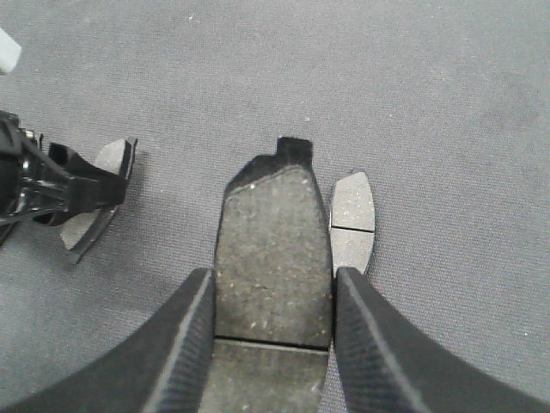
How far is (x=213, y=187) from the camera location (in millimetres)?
366

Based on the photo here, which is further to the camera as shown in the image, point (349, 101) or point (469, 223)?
point (349, 101)

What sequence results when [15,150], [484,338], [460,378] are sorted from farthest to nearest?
[484,338], [15,150], [460,378]

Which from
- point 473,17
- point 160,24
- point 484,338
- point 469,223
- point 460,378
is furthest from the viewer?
point 160,24

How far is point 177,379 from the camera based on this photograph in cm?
7.4

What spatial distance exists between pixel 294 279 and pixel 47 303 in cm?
30.8

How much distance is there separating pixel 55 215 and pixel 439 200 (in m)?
0.285

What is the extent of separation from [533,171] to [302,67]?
214 millimetres

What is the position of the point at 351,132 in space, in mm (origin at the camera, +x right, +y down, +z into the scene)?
(62, -52, 370)

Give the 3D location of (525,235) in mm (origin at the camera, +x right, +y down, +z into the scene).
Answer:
(179, 31, 315)

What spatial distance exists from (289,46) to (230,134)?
109 mm

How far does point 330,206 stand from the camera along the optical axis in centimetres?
33.7

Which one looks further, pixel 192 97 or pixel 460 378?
pixel 192 97

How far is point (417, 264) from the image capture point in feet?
1.038

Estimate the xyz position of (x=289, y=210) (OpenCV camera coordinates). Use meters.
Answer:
(0.003, 0.005, 0.114)

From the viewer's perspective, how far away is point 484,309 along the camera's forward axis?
298 mm

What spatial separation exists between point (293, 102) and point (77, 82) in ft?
0.735

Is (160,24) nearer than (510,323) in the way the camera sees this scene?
No

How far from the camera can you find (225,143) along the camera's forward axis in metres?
0.383

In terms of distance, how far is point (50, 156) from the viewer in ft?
0.949

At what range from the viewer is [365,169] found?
35.3 cm

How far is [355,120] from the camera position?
374mm

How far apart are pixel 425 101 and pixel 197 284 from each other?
322 mm
